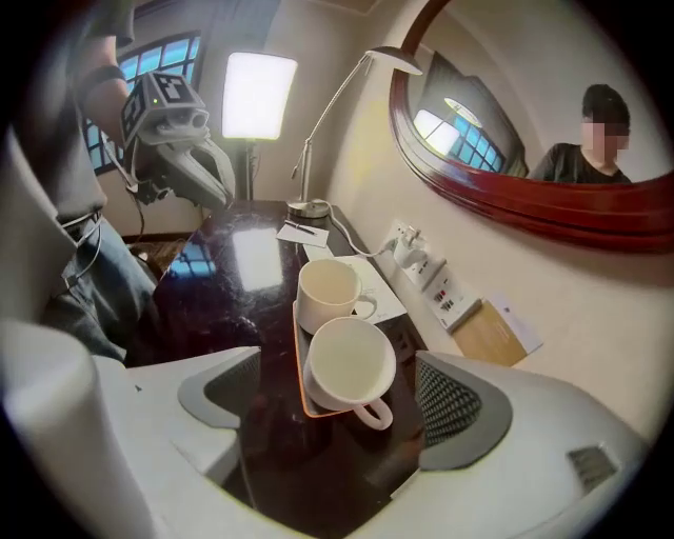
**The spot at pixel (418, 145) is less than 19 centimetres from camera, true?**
No

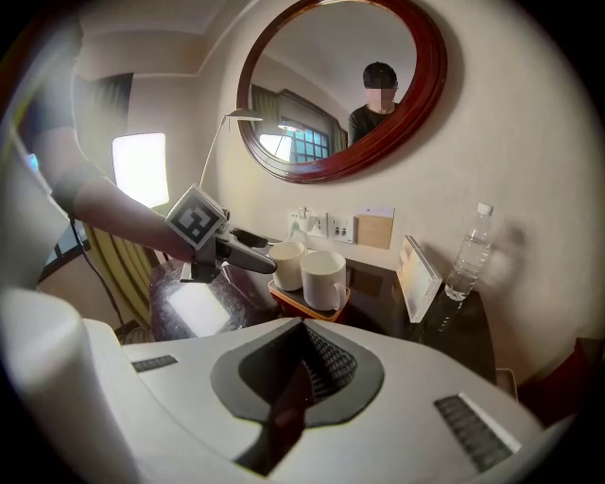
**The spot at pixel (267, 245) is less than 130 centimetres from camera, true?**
Yes

